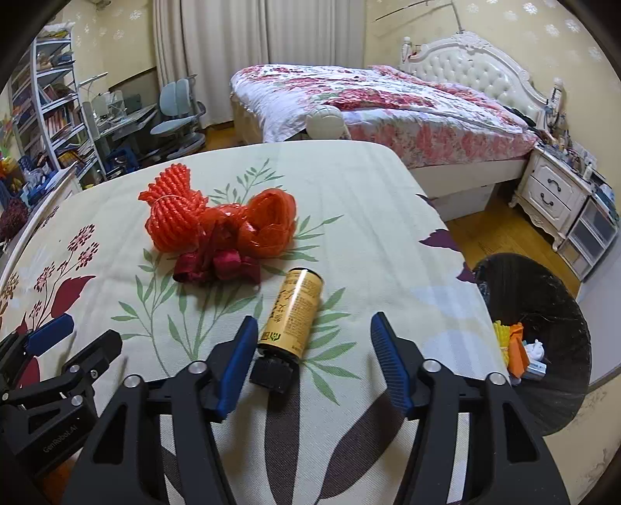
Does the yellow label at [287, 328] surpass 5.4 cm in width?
no
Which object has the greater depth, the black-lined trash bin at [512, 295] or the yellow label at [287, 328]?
black-lined trash bin
